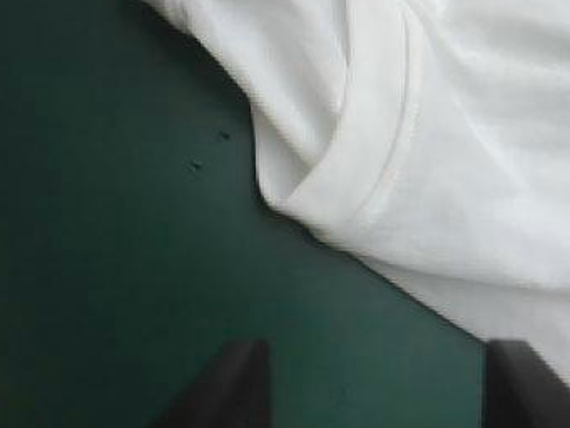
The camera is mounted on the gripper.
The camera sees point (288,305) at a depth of 262 mm.
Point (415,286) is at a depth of 265 mm.
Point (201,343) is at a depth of 259 mm.
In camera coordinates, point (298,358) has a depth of 262 mm.
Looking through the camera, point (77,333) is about 256 mm away.
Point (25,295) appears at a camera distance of 255 mm.
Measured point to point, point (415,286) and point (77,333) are 104 mm apart.
